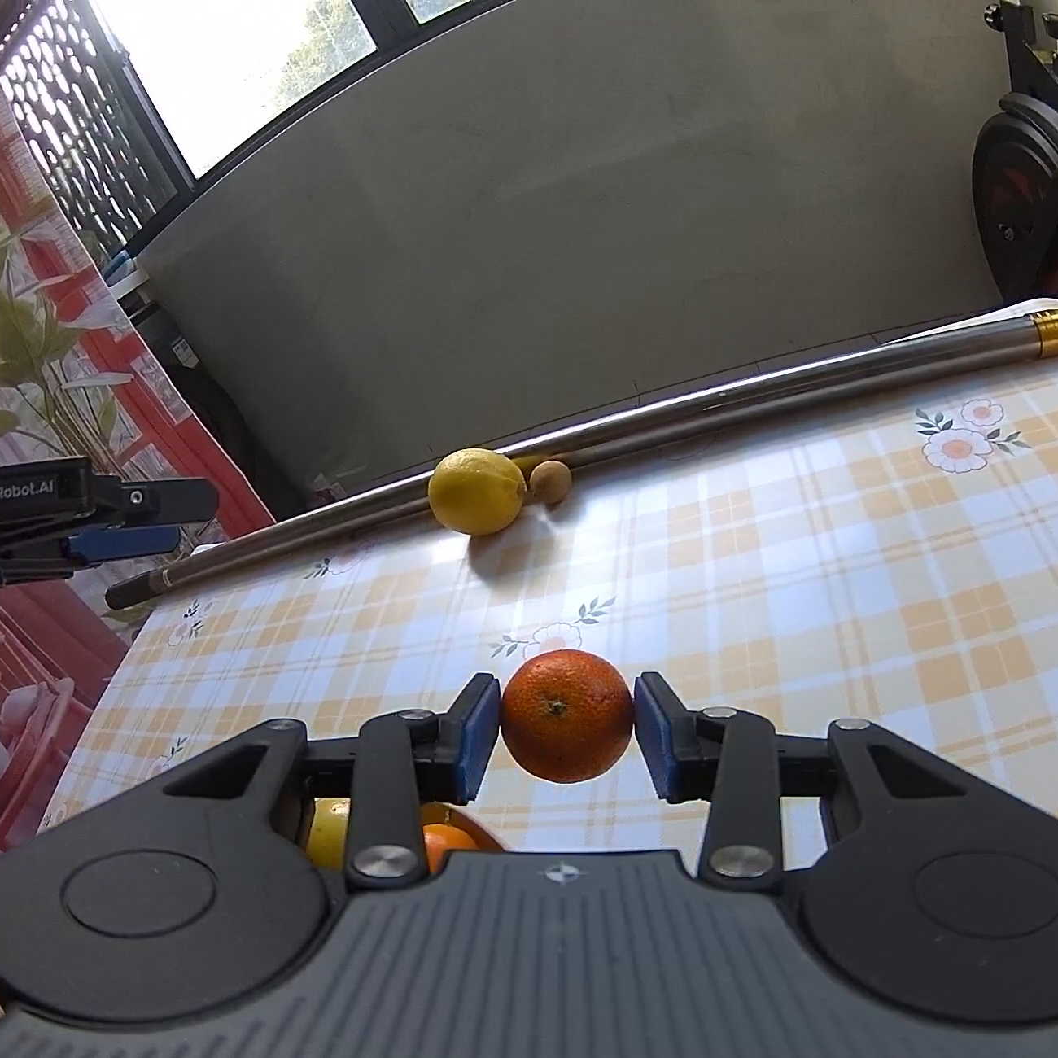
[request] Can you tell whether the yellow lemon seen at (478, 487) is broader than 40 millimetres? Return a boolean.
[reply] true
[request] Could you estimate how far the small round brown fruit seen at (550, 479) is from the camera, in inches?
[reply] 15.1
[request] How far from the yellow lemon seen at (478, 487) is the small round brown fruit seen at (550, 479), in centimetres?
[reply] 4.7
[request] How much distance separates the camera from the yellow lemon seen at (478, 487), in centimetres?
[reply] 36.8
